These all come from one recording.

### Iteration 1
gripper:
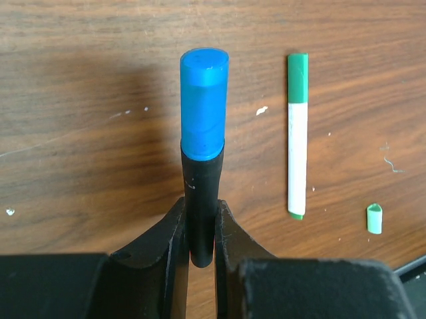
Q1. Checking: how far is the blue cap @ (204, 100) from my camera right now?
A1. 8.0 centimetres.

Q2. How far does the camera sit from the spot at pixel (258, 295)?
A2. 3.7 centimetres.

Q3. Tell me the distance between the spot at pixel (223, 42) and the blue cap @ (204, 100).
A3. 8.1 centimetres.

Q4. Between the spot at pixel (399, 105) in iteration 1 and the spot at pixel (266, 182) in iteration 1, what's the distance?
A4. 14.1 centimetres.


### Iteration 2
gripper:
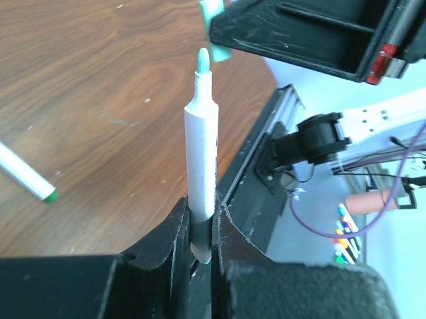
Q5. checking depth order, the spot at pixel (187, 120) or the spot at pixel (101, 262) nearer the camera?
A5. The spot at pixel (101, 262).

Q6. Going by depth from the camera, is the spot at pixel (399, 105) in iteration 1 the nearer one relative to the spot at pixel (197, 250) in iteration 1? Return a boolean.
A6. False

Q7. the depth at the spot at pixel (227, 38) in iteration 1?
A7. 14.4 centimetres.

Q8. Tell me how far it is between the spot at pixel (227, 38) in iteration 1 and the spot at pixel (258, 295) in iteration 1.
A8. 13.9 centimetres.

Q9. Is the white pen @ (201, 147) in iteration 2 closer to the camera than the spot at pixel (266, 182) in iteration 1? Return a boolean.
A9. True

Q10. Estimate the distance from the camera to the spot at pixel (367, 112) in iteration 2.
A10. 43.6 centimetres.

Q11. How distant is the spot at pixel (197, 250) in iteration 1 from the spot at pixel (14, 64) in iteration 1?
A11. 11.7 centimetres.

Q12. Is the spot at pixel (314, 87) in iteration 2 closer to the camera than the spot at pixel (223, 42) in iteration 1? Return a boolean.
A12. False

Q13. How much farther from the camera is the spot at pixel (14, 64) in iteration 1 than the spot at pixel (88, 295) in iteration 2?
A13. 8.1 centimetres.

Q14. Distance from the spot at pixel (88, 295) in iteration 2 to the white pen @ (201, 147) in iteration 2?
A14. 6.8 centimetres.

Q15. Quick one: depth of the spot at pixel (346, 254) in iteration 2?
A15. 67.9 centimetres.

